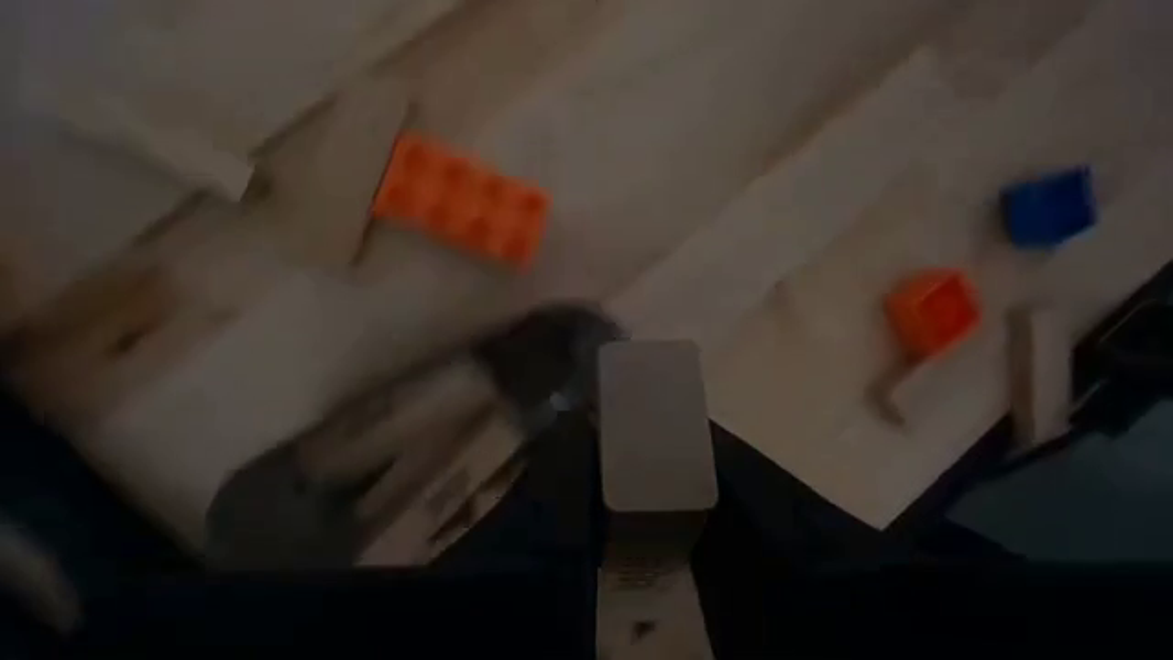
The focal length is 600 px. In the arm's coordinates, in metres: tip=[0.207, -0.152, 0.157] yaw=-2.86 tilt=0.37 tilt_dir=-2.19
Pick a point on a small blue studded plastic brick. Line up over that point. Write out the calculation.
Small blue studded plastic brick: at (1049, 204)
Going straight down, the gripper lands at: (528, 349)
Error right in the image: about 0.272 m
Error up in the image: about 0.062 m
Image right, in the arm's axes = (cos(yaw), sin(yaw)) = (cos(-2.86), sin(-2.86)) = (-0.961, -0.278)
Image up, in the arm's axes = (-sin(yaw), cos(yaw)) = (0.278, -0.961)
Move = error right * image right + error up * image up = 0.272 * (-0.961, -0.278) + 0.062 * (0.278, -0.961) = (-0.244, -0.135) m
New position = tip + move = (0.207, -0.152) + (-0.244, -0.135) = (-0.037, -0.287) m
Length of the move = sqrt((-0.244)^2 + (-0.135)^2) = 0.279 m
Lined up before the move (within 0.02 m)? 0.279 >= 0.02, so no
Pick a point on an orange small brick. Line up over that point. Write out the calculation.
Orange small brick: at (442, 195)
Going straight down, the gripper lands at: (528, 349)
Error right in the image: about -0.028 m
Error up in the image: about 0.058 m
Image right, in the arm's axes = (cos(yaw), sin(yaw)) = (cos(-2.86), sin(-2.86)) = (-0.961, -0.278)
Image up, in the arm's axes = (-sin(yaw), cos(yaw)) = (0.278, -0.961)
Move = error right * image right + error up * image up = -0.028 * (-0.961, -0.278) + 0.058 * (0.278, -0.961) = (0.043, -0.048) m
New position = tip + move = (0.207, -0.152) + (0.043, -0.048) = (0.250, -0.200) m
Length of the move = sqrt(0.043^2 + (-0.048)^2) = 0.064 m
Lined up before the move (within 0.02 m)? 0.064 >= 0.02, so no
